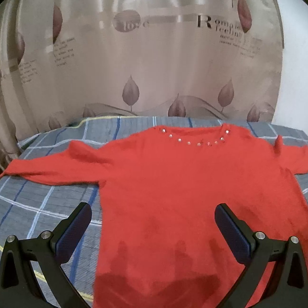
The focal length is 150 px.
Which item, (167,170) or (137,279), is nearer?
(137,279)

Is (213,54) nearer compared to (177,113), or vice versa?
(213,54)

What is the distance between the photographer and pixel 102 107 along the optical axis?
0.43 metres

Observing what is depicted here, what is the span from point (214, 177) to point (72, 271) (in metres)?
0.27

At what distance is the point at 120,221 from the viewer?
0.583 feet

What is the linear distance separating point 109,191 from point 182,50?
374 mm

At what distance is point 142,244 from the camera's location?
6.00 inches

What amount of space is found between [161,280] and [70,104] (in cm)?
51.5

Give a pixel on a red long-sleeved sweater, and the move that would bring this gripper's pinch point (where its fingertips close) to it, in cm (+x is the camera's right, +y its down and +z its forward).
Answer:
[187, 190], offset (5.5, 1.6, 9.2)

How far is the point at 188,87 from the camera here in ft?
1.25

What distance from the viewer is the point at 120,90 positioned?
0.40 metres

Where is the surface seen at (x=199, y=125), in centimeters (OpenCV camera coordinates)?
(13.2, -8.4, 40.6)

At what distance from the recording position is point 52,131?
44.7cm

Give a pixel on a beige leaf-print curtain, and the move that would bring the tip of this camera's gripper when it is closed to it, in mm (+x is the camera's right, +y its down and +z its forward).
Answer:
(140,71), offset (-35, -274, 235)

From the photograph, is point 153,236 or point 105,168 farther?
point 105,168

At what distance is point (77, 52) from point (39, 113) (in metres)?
0.28

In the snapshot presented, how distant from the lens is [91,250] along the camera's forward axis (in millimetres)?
147

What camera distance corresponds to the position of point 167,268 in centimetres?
12.6

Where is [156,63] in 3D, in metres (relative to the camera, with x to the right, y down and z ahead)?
(0.008, -0.249, 0.346)
